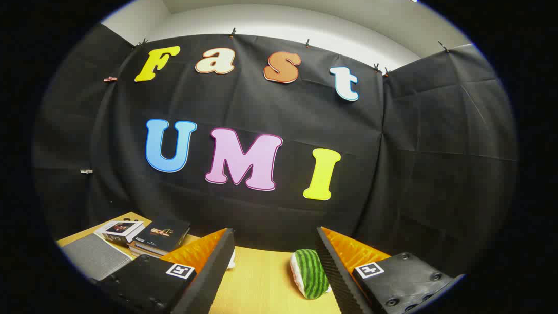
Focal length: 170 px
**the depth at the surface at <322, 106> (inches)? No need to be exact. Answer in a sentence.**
From where the picture was taken, the surface at <322, 106> is about 35 inches away.

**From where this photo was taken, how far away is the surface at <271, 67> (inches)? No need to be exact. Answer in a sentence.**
The distance between the lens and the surface at <271, 67> is 33 inches.

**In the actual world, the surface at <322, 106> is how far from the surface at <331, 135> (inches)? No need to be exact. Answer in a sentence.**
The estimated distance from the surface at <331, 135> to the surface at <322, 106> is 8 inches.

